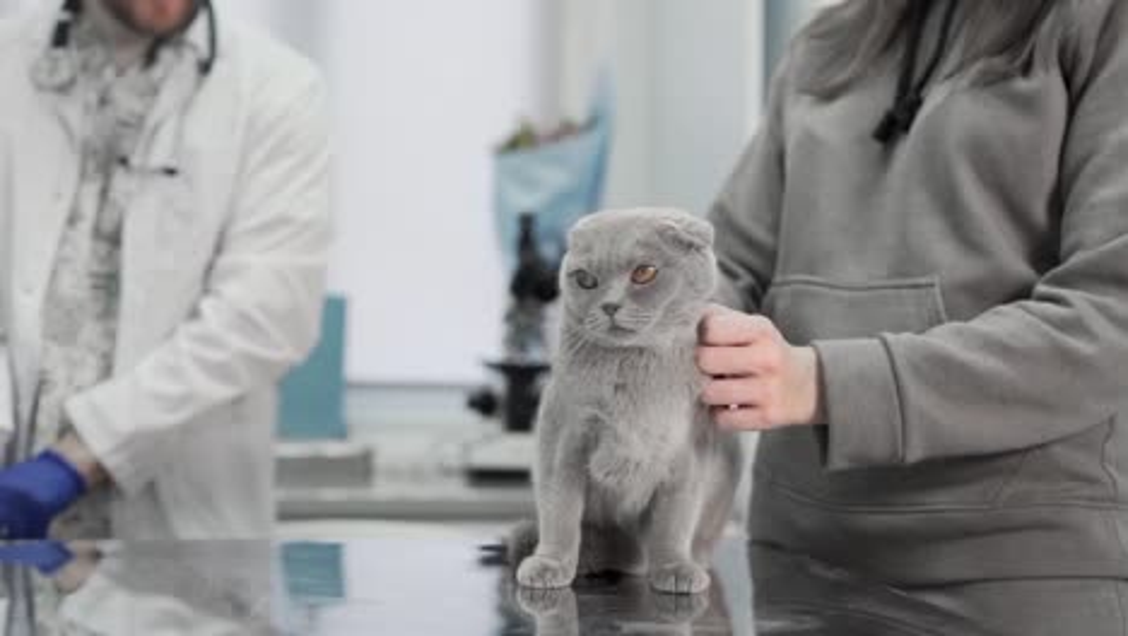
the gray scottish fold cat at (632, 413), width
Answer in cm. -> 18.3
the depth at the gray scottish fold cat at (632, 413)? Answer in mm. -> 2019
